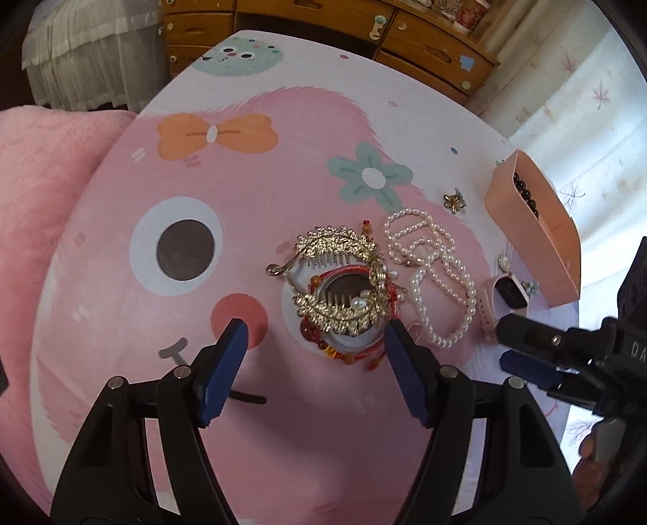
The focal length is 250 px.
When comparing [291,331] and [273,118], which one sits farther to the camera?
[273,118]

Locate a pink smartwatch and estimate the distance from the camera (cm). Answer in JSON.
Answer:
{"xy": [505, 294], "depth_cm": 18.7}

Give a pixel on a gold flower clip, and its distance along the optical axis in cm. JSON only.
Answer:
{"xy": [454, 200], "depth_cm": 20.8}

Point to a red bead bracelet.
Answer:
[347, 355]

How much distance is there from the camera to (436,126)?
256mm

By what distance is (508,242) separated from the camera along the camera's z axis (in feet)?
0.72

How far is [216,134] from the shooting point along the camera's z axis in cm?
18.0

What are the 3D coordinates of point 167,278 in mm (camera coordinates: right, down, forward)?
(-95, 16, 138)

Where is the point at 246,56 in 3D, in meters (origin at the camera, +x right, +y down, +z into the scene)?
(-0.089, -0.247, 0.230)

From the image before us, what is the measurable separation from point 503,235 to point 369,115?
198 millimetres

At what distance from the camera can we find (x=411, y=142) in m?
0.23

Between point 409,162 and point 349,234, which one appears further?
point 409,162

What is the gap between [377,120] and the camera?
228mm

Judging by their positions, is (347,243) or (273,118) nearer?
(347,243)

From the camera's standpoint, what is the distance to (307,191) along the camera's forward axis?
17.9cm

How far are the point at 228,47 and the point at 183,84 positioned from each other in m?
0.10

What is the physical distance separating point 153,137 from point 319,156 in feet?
0.50

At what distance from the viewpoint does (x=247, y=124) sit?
190mm

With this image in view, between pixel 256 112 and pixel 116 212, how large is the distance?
0.15 metres

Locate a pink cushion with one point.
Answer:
(44, 170)

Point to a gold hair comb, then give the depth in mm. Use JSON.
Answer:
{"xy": [344, 282], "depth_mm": 159}

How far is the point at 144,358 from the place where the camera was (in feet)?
0.39
